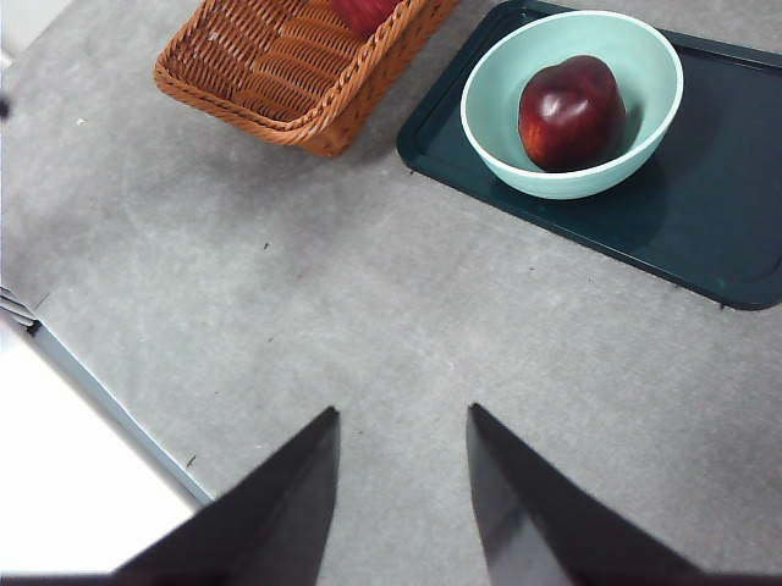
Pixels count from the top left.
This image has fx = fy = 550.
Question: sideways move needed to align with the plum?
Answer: 9.5 centimetres right

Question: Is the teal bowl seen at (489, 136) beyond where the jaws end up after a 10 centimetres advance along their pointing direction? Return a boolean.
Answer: true

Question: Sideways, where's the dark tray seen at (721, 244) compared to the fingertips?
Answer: 17.6 centimetres right

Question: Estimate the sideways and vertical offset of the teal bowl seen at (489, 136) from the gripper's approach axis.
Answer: 5.5 centimetres right, 3.8 centimetres up

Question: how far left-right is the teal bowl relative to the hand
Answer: 5.5 centimetres right

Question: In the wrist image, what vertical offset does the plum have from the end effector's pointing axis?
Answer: 5.5 centimetres up

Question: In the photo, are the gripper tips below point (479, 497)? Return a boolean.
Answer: false

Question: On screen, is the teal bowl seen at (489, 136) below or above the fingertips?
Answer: above

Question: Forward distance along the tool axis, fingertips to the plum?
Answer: 22.1 centimetres

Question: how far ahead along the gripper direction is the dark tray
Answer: 18.9 centimetres

